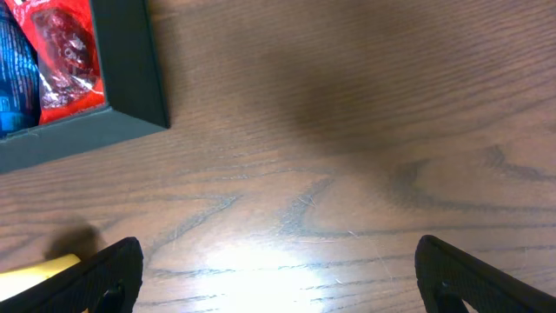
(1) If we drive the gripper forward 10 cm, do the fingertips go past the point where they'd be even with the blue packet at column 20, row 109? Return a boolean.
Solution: false
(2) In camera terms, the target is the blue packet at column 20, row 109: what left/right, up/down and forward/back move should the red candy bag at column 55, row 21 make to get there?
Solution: 4.4 cm to the left / 6.9 cm down / 1.7 cm forward
